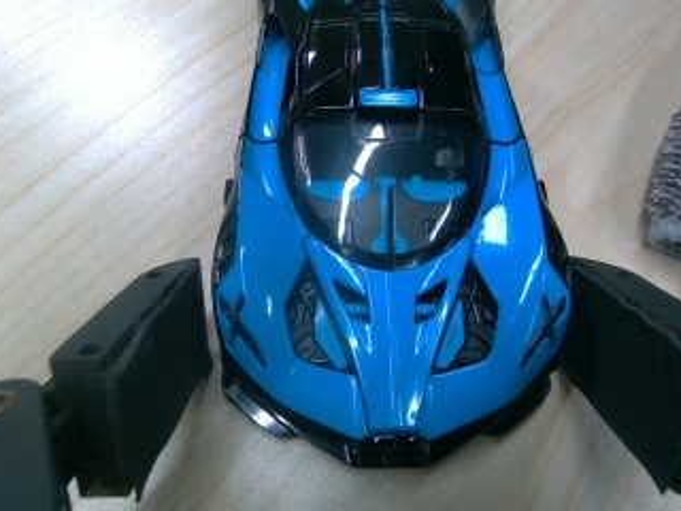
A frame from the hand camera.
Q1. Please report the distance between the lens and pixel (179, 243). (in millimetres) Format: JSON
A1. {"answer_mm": 118}

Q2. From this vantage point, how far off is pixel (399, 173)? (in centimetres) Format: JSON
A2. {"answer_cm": 8.2}

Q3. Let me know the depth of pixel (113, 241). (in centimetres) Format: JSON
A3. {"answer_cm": 11.7}

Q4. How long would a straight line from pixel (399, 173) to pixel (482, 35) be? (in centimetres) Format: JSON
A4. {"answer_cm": 4.3}

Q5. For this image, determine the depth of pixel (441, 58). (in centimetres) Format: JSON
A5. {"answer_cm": 9.0}

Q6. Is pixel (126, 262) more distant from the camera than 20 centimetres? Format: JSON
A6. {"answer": false}

